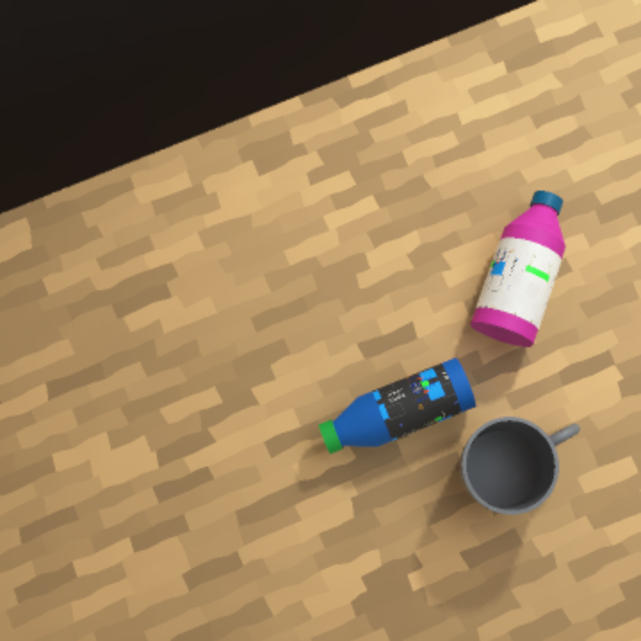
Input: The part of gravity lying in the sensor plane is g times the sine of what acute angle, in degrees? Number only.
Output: 13
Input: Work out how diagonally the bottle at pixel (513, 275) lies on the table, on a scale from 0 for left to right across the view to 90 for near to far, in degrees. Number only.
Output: 69
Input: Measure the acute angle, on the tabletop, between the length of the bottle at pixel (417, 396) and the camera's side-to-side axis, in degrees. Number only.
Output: 21
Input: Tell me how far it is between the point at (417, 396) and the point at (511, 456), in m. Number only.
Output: 0.115
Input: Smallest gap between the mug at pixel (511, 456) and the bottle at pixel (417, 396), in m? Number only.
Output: 0.020
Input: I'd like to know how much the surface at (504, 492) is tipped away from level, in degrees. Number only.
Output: 0
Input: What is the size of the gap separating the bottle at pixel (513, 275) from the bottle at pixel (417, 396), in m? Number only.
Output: 0.035
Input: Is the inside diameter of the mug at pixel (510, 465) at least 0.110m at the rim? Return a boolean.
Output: False
